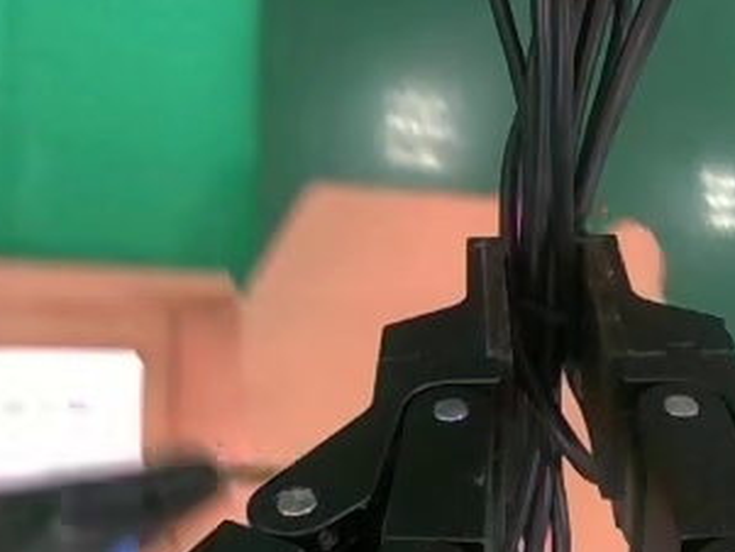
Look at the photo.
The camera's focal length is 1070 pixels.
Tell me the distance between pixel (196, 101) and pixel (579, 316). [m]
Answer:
Close to 0.363 m.
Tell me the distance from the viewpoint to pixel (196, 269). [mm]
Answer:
Estimated at 467 mm.
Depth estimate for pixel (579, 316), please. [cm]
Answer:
14.5 cm from the camera.
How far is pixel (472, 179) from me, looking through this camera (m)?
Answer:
That's 0.570 m.
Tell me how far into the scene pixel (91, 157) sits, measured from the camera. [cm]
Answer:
It's about 45.1 cm away.
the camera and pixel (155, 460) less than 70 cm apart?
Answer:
yes
